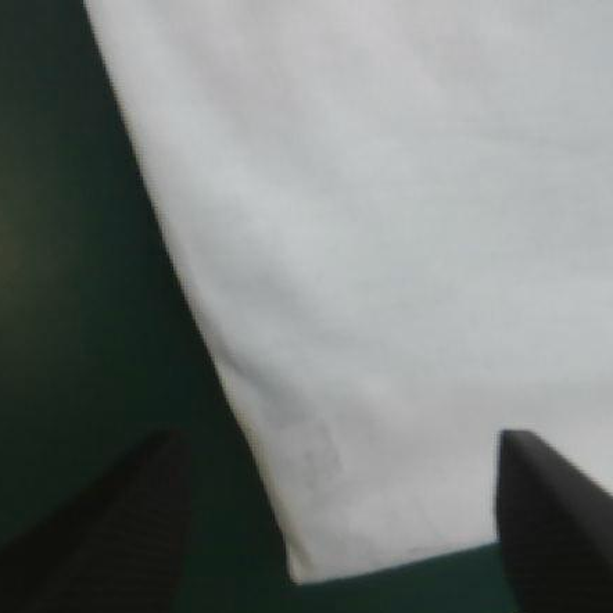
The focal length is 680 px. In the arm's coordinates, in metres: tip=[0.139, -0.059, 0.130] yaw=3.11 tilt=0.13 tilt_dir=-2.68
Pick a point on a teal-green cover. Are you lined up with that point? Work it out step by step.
Teal-green cover: pixel (14, 278)
Spot straight below the gripper: (323, 366)
Gap right in the picture ≈ -0.067 m
Gap up in the picture ≈ 0.027 m
Picture right, in the arm's axes = (cos(yaw), sin(yaw)) = (cos(3.11), sin(3.11)) = (-1.000, 0.032)
Picture up, in the arm's axes = (-sin(yaw), cos(yaw)) = (-0.032, -1.000)
Move = gap right × picture right + gap up × picture up = -0.067 × (-1.000, 0.032) + 0.027 × (-0.032, -1.000) = (0.066, -0.029) m
Target = tip + move = (0.139, -0.059) + (0.066, -0.029) = (0.205, -0.088) m
Distance to move = √(0.066² + (-0.029)²) = 0.072 m
Lined up (within 0.02 m)? 0.072 ≥ 0.02, so no
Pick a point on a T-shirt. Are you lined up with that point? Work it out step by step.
T-shirt: pixel (459, 250)
Spot straight below the gripper: (323, 366)
Gap right in the picture ≈ 0.034 m
Gap up in the picture ≈ 0.027 m
Picture right, in the arm's axes = (cos(yaw), sin(yaw)) = (cos(3.11), sin(3.11)) = (-1.000, 0.032)
Picture up, in the arm's axes = (-sin(yaw), cos(yaw)) = (-0.032, -1.000)
Move = gap right × picture right + gap up × picture up = 0.034 × (-1.000, 0.032) + 0.027 × (-0.032, -1.000) = (-0.035, -0.026) m
Target = tip + move = (0.139, -0.059) + (-0.035, -0.026) = (0.104, -0.085) m
Distance to move = √((-0.035)² + (-0.026)²) = 0.044 m
Lined up (within 0.02 m)? 0.044 ≥ 0.02, so no
